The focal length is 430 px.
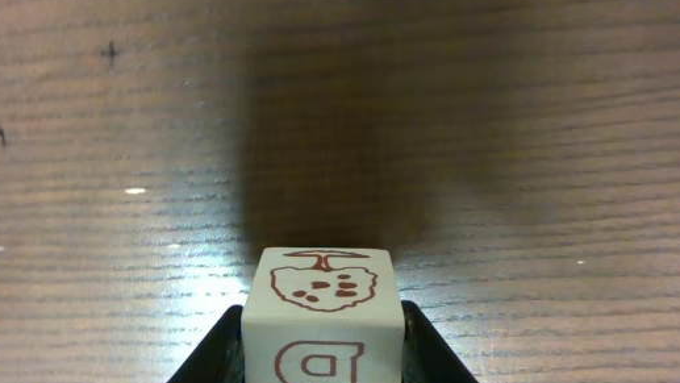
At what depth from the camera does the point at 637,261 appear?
0.371 feet

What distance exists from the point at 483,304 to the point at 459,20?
0.072 m

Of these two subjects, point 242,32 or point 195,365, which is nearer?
point 195,365

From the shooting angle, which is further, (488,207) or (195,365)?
(488,207)

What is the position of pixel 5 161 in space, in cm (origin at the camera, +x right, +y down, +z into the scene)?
(-8.9, -0.8, 10.8)

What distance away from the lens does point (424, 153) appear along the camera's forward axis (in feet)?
0.353

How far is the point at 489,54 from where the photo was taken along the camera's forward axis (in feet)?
0.338

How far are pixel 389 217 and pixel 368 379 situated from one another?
4.1cm

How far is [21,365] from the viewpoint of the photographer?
120 millimetres

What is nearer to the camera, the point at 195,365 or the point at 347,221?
the point at 195,365

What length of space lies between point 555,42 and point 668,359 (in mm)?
90

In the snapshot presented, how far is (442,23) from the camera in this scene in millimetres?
102

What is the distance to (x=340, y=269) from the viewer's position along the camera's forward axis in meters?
0.100

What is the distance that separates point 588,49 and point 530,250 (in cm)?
5.1

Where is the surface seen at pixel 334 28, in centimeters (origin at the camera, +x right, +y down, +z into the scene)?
(-0.1, -3.9, 10.2)

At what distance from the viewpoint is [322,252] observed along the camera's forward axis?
10.7 centimetres

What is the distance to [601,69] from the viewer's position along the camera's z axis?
10.4 cm

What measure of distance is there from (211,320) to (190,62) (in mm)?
69

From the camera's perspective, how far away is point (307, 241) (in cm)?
11.2

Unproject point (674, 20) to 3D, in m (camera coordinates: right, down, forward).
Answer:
(0.077, -0.040, 0.102)
